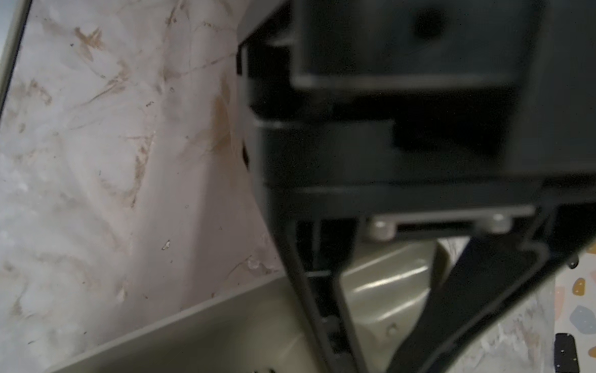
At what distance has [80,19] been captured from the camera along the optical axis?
0.506 ft

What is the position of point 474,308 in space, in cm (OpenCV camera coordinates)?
(3.9, 2.6, 8.1)

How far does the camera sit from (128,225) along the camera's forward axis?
0.158 m

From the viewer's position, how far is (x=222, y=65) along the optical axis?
0.671ft

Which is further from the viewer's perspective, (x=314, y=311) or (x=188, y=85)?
(x=188, y=85)

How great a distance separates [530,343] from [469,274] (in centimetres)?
52.7

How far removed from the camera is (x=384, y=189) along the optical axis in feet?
0.177

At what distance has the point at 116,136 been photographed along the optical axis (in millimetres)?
159

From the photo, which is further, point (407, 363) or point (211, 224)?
point (211, 224)

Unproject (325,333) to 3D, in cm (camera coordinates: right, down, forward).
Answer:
(0.6, 3.0, 7.4)

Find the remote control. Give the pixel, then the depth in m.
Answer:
(177, 347), 0.086 m

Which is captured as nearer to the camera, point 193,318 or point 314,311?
point 314,311

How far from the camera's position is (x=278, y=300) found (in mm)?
91

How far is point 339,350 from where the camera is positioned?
0.081 metres

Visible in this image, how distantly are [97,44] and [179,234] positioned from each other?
0.314ft

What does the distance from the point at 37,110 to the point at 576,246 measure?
184 millimetres

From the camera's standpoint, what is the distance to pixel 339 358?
81 millimetres

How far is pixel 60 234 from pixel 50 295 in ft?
0.081
